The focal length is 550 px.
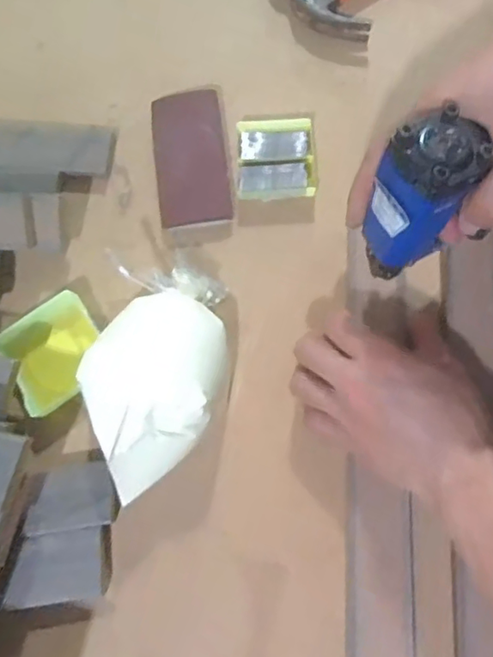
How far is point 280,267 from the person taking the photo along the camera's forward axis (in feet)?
1.429

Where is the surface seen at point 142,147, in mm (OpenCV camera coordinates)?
(-88, -154, 454)

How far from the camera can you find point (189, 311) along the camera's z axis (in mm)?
396

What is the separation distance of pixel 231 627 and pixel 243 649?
15 millimetres

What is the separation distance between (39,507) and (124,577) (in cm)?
7.4

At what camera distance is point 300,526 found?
39.9 centimetres

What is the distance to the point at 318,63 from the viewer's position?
453mm

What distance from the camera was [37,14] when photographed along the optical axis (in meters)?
0.472

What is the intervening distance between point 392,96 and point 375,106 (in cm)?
1.8

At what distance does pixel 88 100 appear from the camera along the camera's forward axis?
18.22 inches

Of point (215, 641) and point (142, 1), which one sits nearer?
point (215, 641)

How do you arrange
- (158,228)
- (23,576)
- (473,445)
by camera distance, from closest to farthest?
(473,445)
(23,576)
(158,228)

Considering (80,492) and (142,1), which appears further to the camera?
(142,1)

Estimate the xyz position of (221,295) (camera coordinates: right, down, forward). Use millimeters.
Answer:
(-19, -28, 426)

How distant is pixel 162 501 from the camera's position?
0.408m

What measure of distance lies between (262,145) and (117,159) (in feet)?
0.405

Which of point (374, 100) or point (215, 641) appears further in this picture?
point (374, 100)

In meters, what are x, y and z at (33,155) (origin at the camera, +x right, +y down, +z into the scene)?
(-0.172, -0.142, 0.445)

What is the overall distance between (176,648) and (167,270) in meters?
0.250

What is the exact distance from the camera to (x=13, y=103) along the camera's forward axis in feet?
1.540

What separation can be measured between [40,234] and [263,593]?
294mm

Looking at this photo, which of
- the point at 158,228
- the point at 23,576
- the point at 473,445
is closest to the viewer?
the point at 473,445

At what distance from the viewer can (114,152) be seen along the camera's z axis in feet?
1.491
